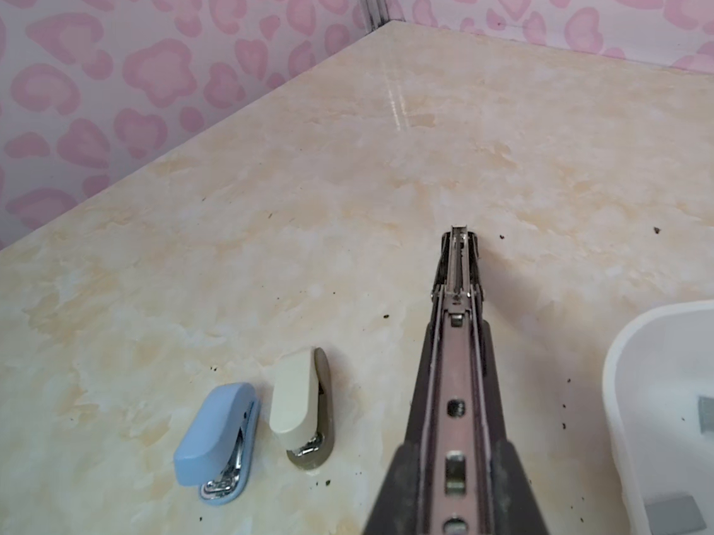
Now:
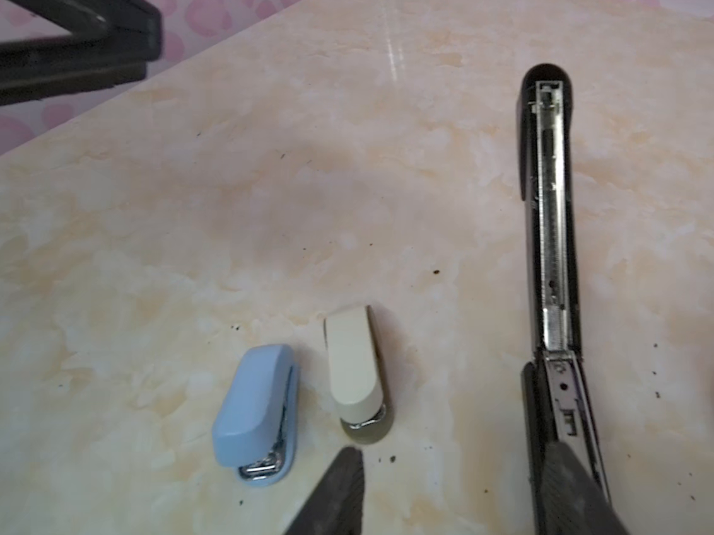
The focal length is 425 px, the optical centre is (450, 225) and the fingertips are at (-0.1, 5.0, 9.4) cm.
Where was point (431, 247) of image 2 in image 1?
[385, 294]
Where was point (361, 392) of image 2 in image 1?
[293, 423]
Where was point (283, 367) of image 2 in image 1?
[242, 402]
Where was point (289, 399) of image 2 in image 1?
[246, 430]
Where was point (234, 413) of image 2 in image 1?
[192, 440]
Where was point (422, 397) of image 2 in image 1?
[359, 429]
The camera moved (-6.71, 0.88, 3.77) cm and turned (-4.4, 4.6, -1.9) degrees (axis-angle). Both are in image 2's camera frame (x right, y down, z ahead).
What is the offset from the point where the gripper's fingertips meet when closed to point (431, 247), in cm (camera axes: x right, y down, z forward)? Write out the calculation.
Match in image 1: (385, 294)
Lens distortion: small
With the camera's turn undone = (385, 294) rotated by (4.4, -4.6, 1.9) degrees = (349, 259)
Parallax in x = 349 − 431 = -82 px
Pixels from centre = 349 − 450 = -101 px
Depth = (focal length × move right − pixels from centre × move ahead) / parallax = (425 × (-6.71) − (-101) × 3.77) / (-82) = (-2851.75 − (-380.77)) / (-82) = -2470.98 / (-82) = 30.1 cm
Right of the camera = (x − centre x) × depth / focal length = (431 − 450) × 30.1 / 425 = -1.3 cm
Down from the camera = (y − centre y) × depth / focal length = (247 − 225) × 30.1 / 425 = 1.6 cm
Offset = (right, down, depth) − fingertips = (-1.3, 1.6, 30.1) − (-0.1, 5.0, 9.4) = (-1.2, -3.4, 20.7) cm
Between the fingers? no
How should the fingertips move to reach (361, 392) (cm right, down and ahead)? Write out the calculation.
Match in image 1: (293, 423)
Lens distortion: small
With the camera's turn undone = (293, 423) rotated by (4.4, -4.6, 1.9) degrees = (253, 385)
Parallax in x = 253 − 361 = -108 px
Pixels from centre = 253 − 450 = -197 px
Depth = (focal length × move right − pixels from centre × move ahead) / parallax = (425 × (-6.71) − (-197) × 3.77) / (-108) = (-2851.75 − (-742.69)) / (-108) = -2109.06 / (-108) = 19.5 cm
Right of the camera ≈ -4.1 cm
Down from the camera ≈ 7.2 cm
Offset = (right, down, depth) − fingertips = (-4.1, 7.2, 19.5) − (-0.1, 5.0, 9.4) = (-4.0, 2.2, 10.1) cm
Between the fingers? no
